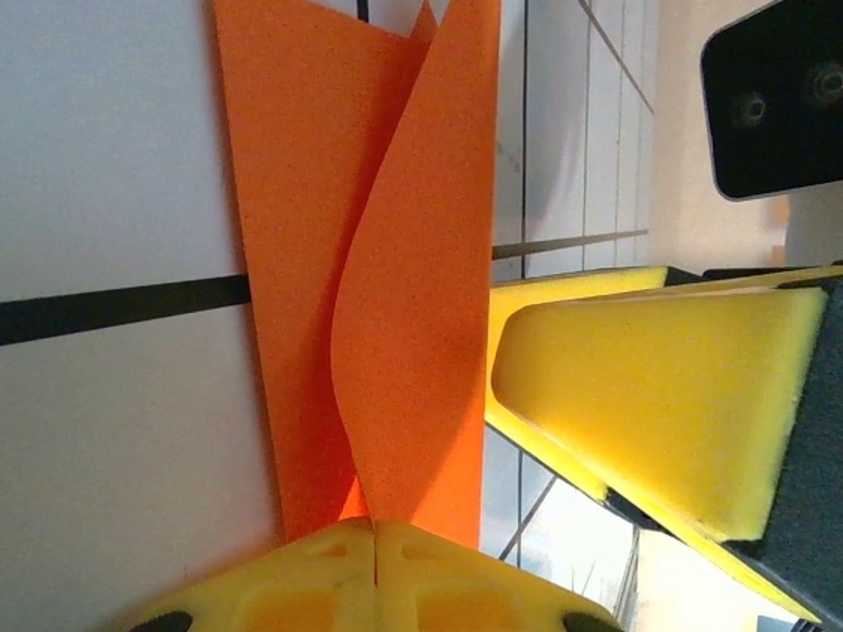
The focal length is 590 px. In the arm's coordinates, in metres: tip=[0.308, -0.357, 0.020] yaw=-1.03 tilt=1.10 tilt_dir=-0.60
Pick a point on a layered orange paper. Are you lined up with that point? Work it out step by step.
Layered orange paper: pixel (361, 125)
Where the gripper would land, going straight down: (311, 535)
Error right in the image ≈ 0.007 m
Error up in the image ≈ 0.068 m
Image right, in the arm's axes = (cos(yaw), sin(yaw)) = (cos(-1.03), sin(-1.03)) = (0.515, -0.857)
Image up, in the arm's axes = (-sin(yaw), cos(yaw)) = (0.857, 0.515)
Move = error right × image right + error up × image up = 0.007 × (0.515, -0.857) + 0.068 × (0.857, 0.515) = (0.062, 0.029) m
Goal = tip + move = (0.308, -0.357) + (0.062, 0.029) = (0.370, -0.328) m
Length of the move = √(0.062² + 0.029²) = 0.068 m
Lined up (within 0.02 m)? 0.068 ≥ 0.02, so no
